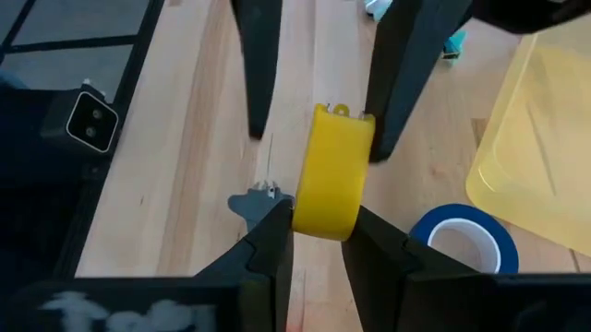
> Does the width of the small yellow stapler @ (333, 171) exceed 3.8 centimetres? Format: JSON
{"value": false}
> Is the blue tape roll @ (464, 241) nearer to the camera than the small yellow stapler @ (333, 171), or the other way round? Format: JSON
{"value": "small yellow stapler"}
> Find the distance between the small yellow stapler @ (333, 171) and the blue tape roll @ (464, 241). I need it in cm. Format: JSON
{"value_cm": 17.4}
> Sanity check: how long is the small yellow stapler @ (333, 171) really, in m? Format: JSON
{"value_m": 0.035}
